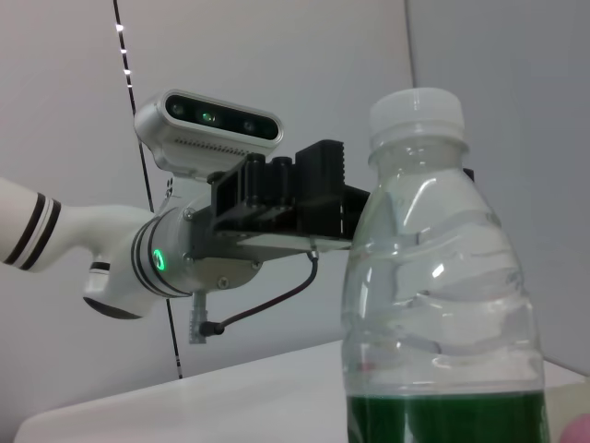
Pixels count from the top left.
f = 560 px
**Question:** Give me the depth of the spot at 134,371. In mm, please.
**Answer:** 761 millimeters.

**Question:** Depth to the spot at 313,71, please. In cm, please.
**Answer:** 79.8 centimeters.

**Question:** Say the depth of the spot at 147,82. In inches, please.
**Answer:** 29.1 inches.

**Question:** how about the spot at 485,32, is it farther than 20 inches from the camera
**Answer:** Yes.

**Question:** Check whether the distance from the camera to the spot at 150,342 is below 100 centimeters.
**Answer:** Yes.

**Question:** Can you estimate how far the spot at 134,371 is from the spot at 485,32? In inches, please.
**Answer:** 24.5 inches.

